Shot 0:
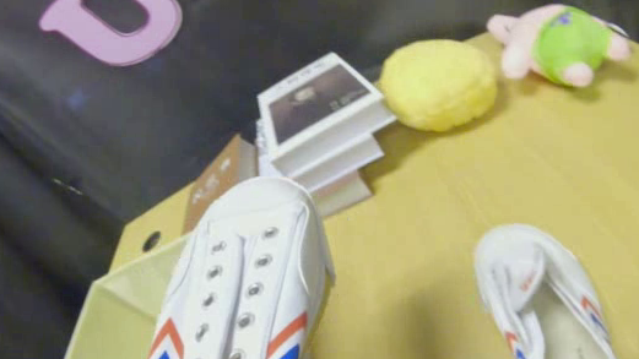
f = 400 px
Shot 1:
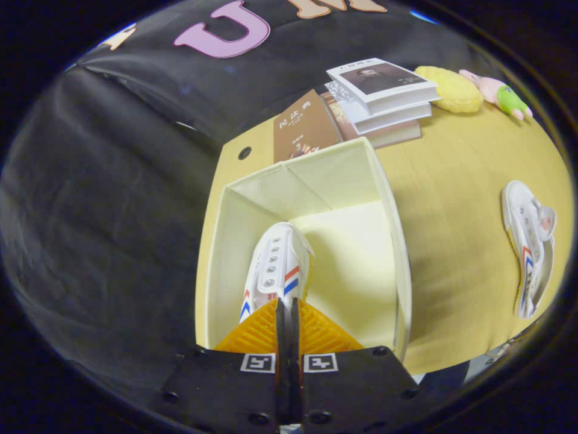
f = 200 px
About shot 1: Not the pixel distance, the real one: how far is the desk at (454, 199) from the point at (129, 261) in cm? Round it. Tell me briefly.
85 cm
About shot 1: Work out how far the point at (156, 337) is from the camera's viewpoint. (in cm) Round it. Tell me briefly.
Looks like 43 cm.
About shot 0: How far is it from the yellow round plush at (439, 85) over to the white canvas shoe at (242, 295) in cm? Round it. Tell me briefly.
My estimate is 45 cm.
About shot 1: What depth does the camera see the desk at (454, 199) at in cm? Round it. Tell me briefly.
The desk at (454, 199) sits about 24 cm away.
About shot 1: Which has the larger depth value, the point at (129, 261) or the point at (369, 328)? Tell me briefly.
The point at (129, 261) is further.
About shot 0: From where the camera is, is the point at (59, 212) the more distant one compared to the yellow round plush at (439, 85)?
Yes
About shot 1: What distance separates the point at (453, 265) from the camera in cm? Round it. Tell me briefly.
It's roughly 20 cm from the lens.
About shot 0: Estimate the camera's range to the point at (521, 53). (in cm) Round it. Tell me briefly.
The depth is 50 cm.
